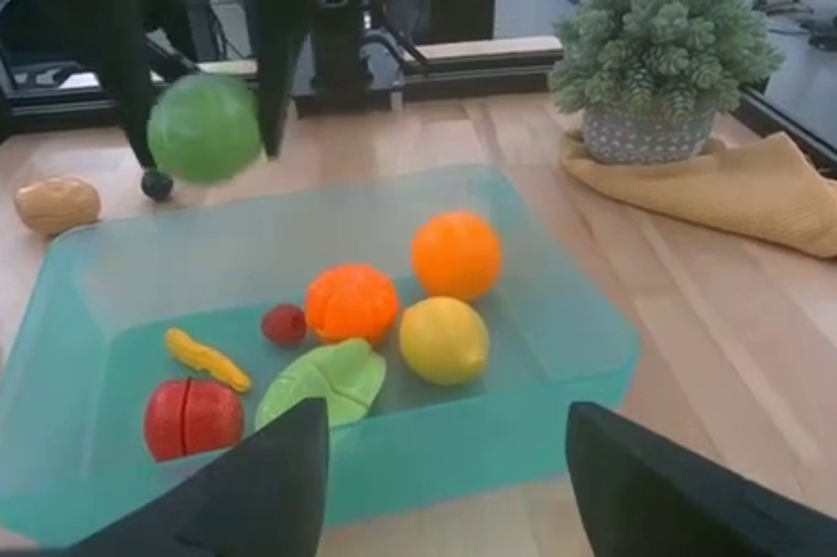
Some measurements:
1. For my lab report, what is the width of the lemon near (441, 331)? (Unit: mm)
Close to 44 mm.
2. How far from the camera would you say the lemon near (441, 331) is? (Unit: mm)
Its depth is about 295 mm.
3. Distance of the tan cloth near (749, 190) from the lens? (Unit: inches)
That's 16.1 in.
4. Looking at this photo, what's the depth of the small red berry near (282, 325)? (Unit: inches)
13.4 in.
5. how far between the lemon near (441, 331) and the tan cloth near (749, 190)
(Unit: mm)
roughly 264 mm
